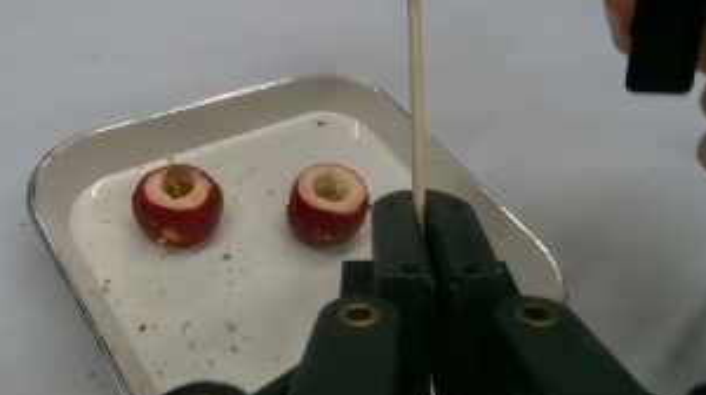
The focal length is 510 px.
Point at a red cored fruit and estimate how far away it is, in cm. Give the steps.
Location: (180, 196)
Edge pixels: (132, 205), (222, 205)
Span in pixels = 222 − 132 = 90 px
Physical span ≈ 2.9 cm
Depth = focal length × physical span / span in pixels = 510 × 2.9 / 90 = 16.4 cm
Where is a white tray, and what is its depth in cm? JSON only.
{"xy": [201, 313], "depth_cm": 16.4}
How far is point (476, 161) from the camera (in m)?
0.257
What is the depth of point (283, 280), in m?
0.180
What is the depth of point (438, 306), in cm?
7.9
